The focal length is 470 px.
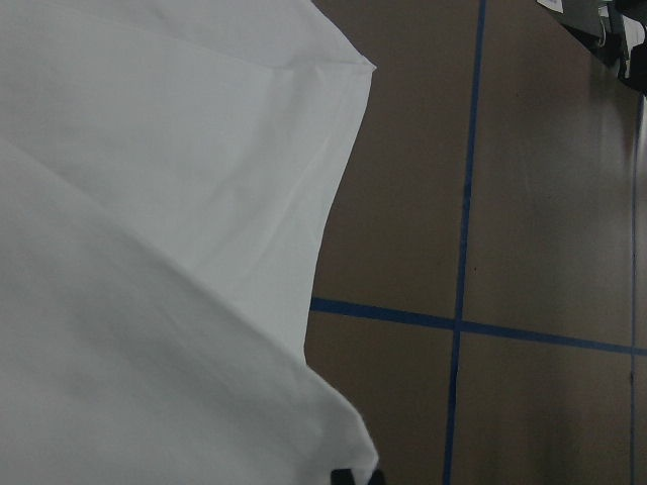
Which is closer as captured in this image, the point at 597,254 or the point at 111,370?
the point at 111,370

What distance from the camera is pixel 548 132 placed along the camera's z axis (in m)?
0.565

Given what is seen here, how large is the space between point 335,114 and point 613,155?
51.2 cm

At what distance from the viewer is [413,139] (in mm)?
418

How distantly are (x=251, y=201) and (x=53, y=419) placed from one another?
16.6 cm

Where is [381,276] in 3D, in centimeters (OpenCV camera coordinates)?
(4.7, 2.5, 38.3)

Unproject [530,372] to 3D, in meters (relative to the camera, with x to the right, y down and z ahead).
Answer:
(0.221, 0.136, 0.504)

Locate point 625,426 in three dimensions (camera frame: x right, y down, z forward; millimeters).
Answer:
(412, 249, 640)

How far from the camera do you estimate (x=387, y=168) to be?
39.6cm

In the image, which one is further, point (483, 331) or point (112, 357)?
point (483, 331)

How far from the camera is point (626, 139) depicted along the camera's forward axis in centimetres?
70.8

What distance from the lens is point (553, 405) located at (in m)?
0.529

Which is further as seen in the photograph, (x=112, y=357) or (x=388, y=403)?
(x=388, y=403)

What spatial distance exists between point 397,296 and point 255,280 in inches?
5.36

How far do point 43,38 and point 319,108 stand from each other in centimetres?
18.1

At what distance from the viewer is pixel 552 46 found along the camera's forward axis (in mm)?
587

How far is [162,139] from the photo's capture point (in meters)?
0.280

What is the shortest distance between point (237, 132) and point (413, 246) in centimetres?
18.3

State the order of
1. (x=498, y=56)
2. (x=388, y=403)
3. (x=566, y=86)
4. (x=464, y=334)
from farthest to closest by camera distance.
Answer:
(x=566, y=86) > (x=498, y=56) > (x=464, y=334) > (x=388, y=403)

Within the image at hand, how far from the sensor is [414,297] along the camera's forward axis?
0.405 metres

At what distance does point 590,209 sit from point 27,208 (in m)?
0.634

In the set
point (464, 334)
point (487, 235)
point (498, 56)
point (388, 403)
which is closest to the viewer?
point (388, 403)

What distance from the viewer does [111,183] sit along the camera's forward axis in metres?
0.260
